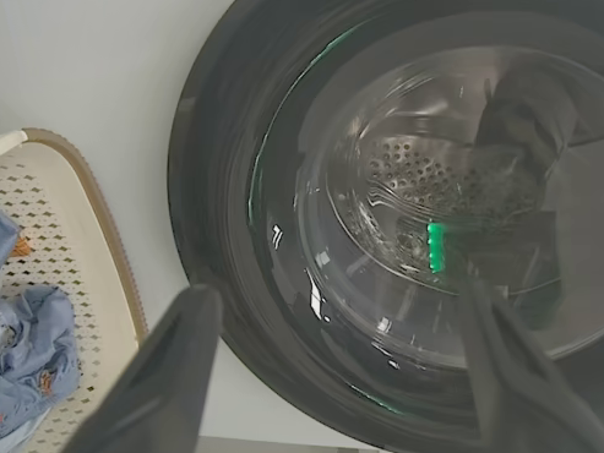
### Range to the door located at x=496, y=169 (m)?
Close to 0.481 metres.

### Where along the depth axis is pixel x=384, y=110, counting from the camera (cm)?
Around 47.0 centimetres.

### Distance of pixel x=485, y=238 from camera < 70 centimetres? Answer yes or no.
yes

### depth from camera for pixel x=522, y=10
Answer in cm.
Pixel x=522, y=10 sits about 37.0 centimetres away.

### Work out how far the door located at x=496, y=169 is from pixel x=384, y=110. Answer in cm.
Estimated: 10.5 centimetres.

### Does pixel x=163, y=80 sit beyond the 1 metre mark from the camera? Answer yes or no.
no

